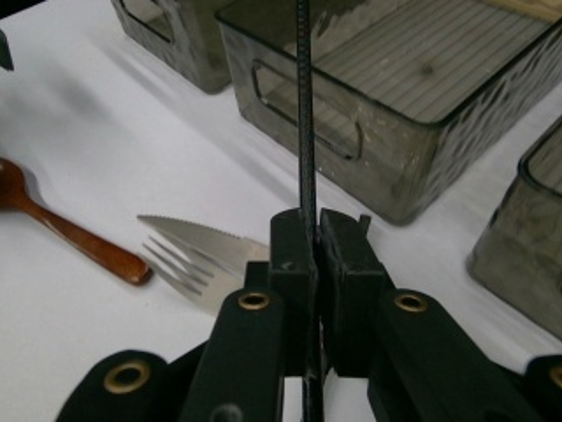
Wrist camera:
Distance of point (262, 58) from the lens, in m?
0.209 meters.

Compute the depth of point (471, 296) in camera coordinates. Measure in m.
About 0.189 meters.

Estimate the distance between the camera and point (100, 39). Measure in m.
0.372 meters, roughly.

is point (294, 71) closer than 0.08 meters to the camera
Reply YES or NO.
NO.

Give the depth of point (360, 298) relative to the camera. Measure in m.
Point (360, 298) sits about 0.070 meters away.

Tell me the distance from the camera to point (165, 266). Measure in m.
I'd estimate 0.216 meters.

Can you tell how far point (508, 403) is from the camera, in m?
0.047 meters from the camera.

Straight-line distance, point (262, 58) to point (165, 266), in m?
Around 0.128 meters, point to point.

